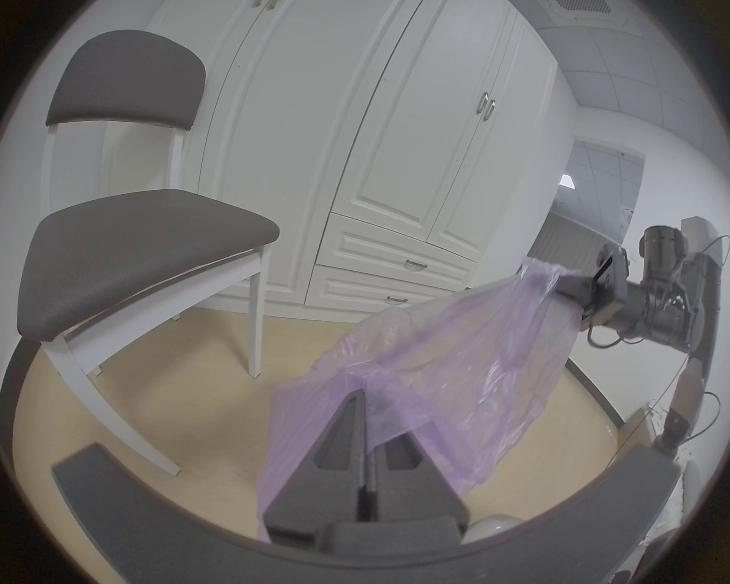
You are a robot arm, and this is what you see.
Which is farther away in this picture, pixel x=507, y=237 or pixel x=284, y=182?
pixel x=507, y=237
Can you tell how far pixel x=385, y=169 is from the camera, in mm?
557
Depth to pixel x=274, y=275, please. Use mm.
639
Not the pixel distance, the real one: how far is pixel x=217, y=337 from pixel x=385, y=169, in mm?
772
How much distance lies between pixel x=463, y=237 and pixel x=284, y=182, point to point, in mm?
745
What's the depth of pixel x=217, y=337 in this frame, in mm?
553
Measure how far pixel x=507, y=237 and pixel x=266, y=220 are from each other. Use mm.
2215
